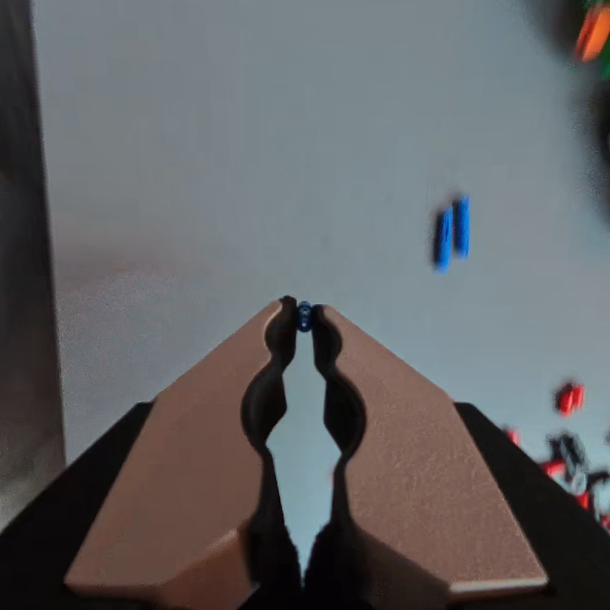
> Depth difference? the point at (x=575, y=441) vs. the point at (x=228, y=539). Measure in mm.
around 150 mm
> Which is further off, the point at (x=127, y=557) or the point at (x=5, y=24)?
the point at (x=5, y=24)
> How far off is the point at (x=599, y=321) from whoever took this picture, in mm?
around 227 mm
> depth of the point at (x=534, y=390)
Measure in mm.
around 221 mm
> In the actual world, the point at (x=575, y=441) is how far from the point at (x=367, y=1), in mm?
around 213 mm
